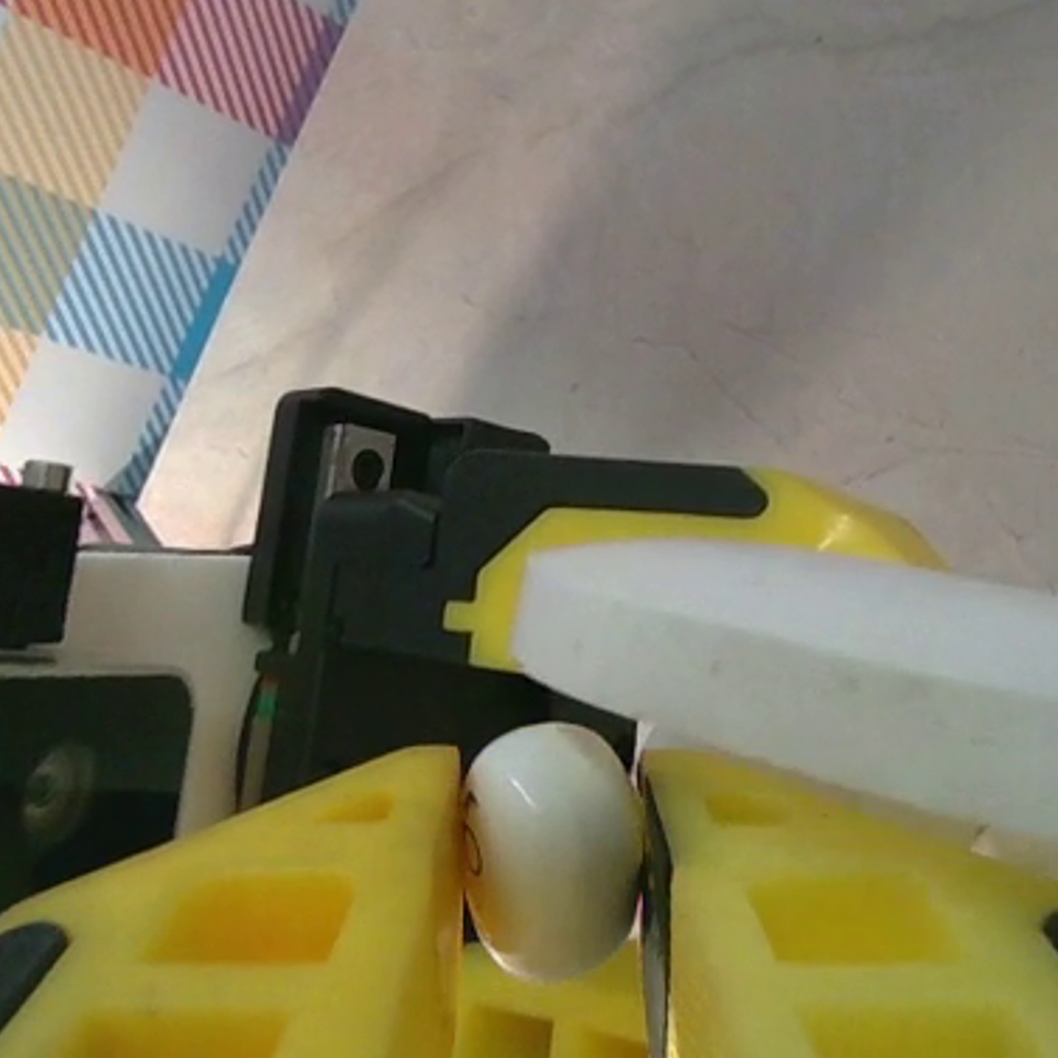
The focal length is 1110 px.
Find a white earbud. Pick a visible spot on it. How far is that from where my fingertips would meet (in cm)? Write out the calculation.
Where the fingertips would meet: pixel (551, 807), depth ≈ 9.3 cm
White earbud: pixel (551, 801), depth ≈ 8.5 cm
Forward = object depth - fingertip depth = 8.5 - 9.3 = -0.8 cm
Right of the fingertips ≈ 0.0 cm
Down from the fingertips ≈ -0.3 cm
Total distance = sqrt(forward^2 + right^2 + down^2) = sqrt((-0.8)^2 + 0.0^2 + (-0.3)^2) = 0.9 cm
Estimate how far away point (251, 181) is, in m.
0.729
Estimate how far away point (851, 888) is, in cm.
6.9
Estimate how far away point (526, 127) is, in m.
0.511
